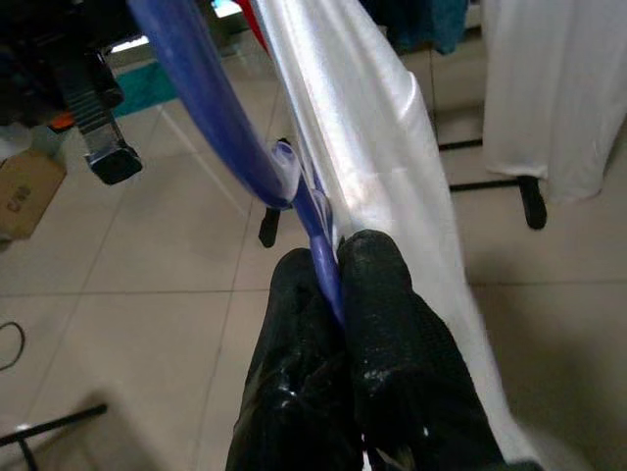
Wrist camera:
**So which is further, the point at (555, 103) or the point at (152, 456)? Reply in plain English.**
That would be the point at (152, 456).

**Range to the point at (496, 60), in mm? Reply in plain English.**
Estimated at 689 mm.

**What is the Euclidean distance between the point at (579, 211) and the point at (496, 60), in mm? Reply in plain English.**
About 454 mm, straight-line.

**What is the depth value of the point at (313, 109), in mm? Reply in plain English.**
125 mm or so.

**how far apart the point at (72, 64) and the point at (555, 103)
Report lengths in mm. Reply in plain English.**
755 mm or so.

